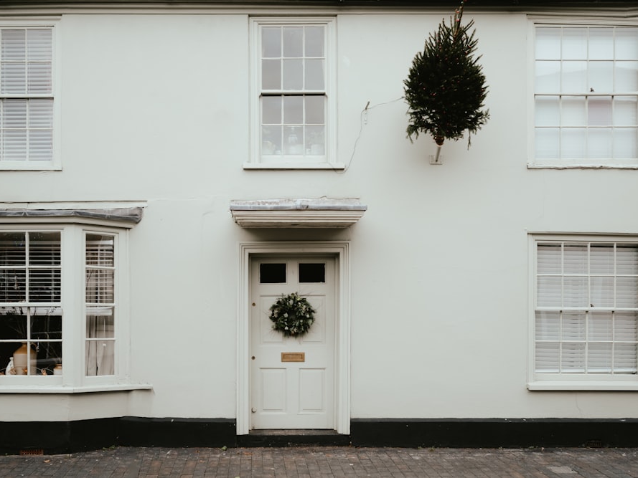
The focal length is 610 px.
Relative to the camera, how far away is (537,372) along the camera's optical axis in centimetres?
794

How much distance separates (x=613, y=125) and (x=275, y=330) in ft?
17.1

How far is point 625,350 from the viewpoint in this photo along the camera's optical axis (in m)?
8.01

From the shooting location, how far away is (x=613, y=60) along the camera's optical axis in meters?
8.05

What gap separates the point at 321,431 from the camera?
26.3 feet

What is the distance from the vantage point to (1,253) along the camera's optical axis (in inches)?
303

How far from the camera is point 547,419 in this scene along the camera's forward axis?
7802mm

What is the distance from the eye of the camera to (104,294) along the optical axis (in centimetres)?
784

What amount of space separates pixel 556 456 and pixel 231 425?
4049 mm

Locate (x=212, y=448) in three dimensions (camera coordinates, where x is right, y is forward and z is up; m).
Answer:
(-1.34, 7.77, -2.65)

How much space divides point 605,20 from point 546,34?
30.4 inches

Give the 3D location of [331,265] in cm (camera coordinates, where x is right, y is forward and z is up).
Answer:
(17, 817, -35)

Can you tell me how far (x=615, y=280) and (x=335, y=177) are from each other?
12.8 ft

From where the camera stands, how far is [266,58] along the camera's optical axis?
316 inches

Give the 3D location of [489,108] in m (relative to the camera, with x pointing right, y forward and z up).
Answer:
(2.19, 7.85, 1.68)

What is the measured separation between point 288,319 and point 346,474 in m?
2.10

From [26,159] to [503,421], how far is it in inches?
277

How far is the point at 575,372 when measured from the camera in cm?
796
